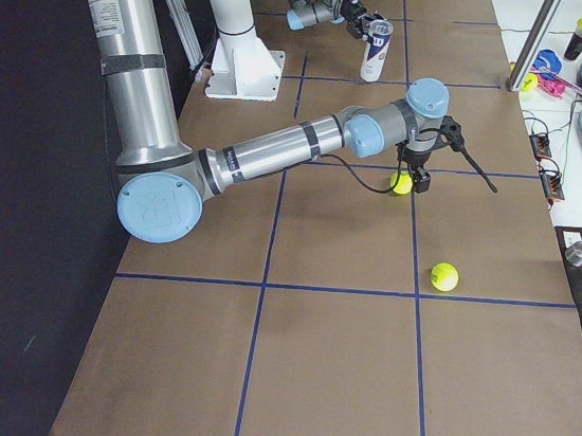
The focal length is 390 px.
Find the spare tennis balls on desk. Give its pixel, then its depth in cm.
(529, 84), 155.1 cm
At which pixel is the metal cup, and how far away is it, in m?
(577, 254), 1.079 m
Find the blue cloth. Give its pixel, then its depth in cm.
(547, 62), 167.2 cm
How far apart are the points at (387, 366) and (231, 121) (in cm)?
91.2
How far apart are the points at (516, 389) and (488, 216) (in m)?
0.448
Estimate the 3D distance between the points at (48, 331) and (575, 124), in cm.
177.5
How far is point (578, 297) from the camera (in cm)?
102.4
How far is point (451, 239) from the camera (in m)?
1.095
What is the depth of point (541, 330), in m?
0.956
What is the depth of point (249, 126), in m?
1.341
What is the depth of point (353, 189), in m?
1.191
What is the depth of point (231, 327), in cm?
95.9
